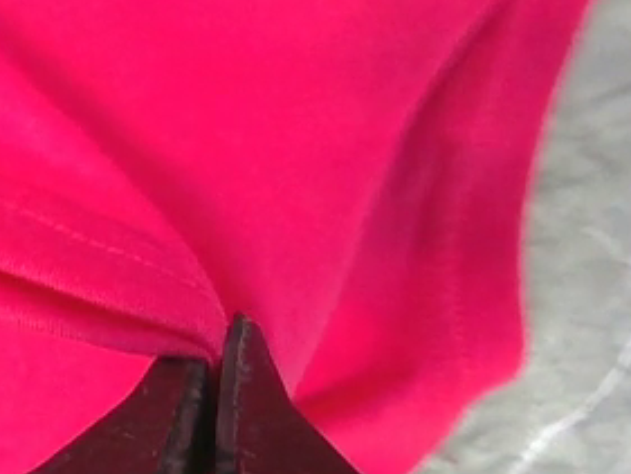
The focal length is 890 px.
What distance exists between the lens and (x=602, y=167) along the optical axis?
0.252 m

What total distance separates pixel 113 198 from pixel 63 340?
1.85 inches

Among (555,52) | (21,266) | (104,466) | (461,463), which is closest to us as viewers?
(104,466)

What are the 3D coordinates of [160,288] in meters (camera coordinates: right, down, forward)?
(-0.035, 0.011, 0.195)

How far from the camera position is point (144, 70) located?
199mm

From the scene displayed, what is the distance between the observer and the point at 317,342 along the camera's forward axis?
23.2cm

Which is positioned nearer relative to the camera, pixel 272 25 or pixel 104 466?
pixel 104 466

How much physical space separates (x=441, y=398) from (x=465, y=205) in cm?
5.2

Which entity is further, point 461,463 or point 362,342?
point 461,463

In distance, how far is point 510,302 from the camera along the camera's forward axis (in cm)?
23.9

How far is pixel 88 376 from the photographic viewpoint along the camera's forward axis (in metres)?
0.227

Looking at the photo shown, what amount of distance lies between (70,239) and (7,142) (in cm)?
2.6

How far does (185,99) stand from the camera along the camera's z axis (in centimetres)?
20.3

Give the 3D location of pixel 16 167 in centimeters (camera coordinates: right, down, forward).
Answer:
(-6.7, -1.5, 19.2)

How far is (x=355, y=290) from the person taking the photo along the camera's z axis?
0.233 meters

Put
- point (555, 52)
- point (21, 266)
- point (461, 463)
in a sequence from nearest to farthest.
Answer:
1. point (21, 266)
2. point (555, 52)
3. point (461, 463)

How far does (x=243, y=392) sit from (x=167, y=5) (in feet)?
0.383

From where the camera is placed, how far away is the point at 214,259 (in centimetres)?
21.1

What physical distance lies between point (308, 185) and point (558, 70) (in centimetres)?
7.1

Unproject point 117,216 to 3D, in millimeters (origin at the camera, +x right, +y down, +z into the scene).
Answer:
(-45, -5, 198)

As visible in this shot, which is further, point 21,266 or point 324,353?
point 324,353

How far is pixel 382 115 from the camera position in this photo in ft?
0.708
